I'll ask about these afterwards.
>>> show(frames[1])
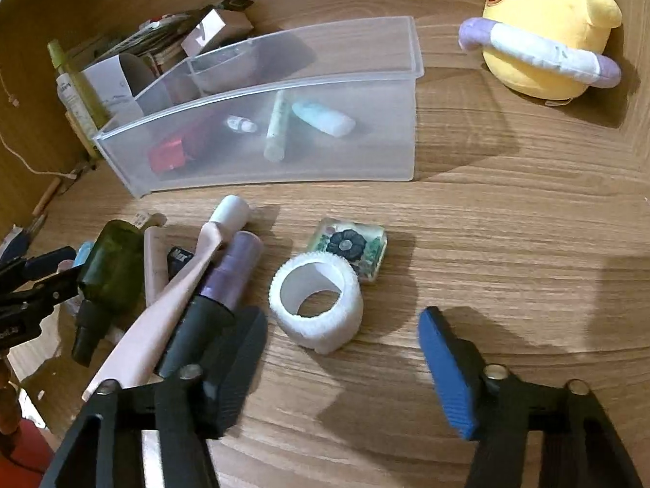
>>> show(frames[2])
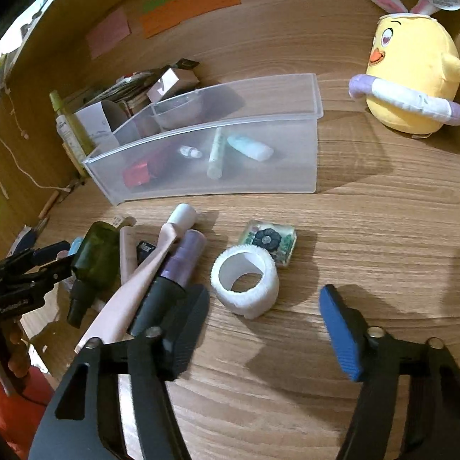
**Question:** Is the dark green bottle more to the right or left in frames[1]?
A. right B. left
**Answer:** B.

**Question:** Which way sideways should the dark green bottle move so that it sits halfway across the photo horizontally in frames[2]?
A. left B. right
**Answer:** B.

